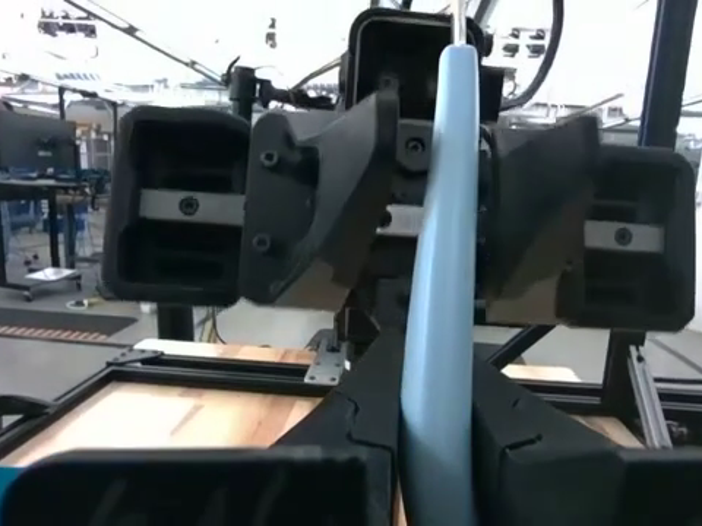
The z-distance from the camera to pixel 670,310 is 0.5 ft.
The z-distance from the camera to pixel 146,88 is 16.7 ft.
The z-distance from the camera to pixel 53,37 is 15.7 ft.
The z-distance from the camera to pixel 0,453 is 1.6 ft.
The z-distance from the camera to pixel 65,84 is 16.0 ft.
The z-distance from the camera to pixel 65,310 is 12.2 ft.
